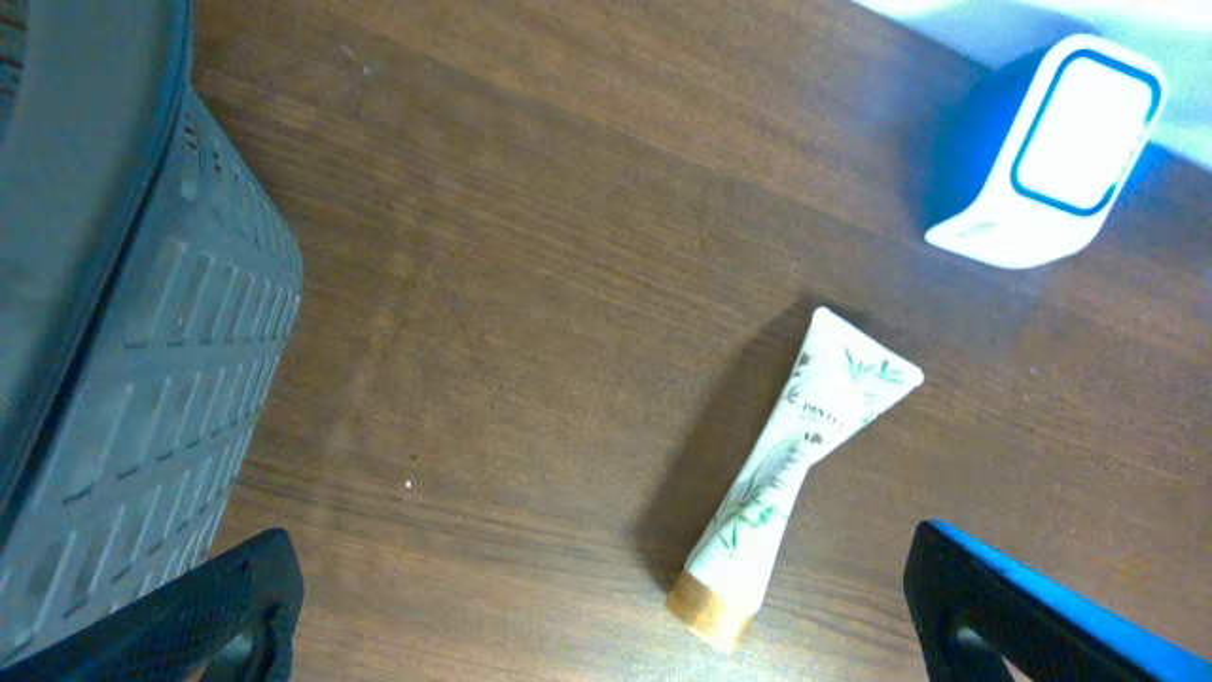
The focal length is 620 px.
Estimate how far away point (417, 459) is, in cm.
36.2
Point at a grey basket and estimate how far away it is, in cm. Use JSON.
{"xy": [144, 429], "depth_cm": 16.4}
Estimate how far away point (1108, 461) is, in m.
0.464
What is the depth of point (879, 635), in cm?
42.3
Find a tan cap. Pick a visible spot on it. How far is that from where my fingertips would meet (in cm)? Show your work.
Where the fingertips would meet: at (601, 561), depth: about 9.5 cm
Tan cap: at (716, 622), depth: about 35.1 cm
Ahead = object depth - fingertip depth = 35.1 - 9.5 = 25.6 cm
Right of the fingertips: about 6.4 cm
Down from the fingertips: about 12.6 cm
Distance = sqrt(ahead^2 + right^2 + down^2) = sqrt(25.6^2 + 6.4^2 + 12.6^2) = 29.2 cm
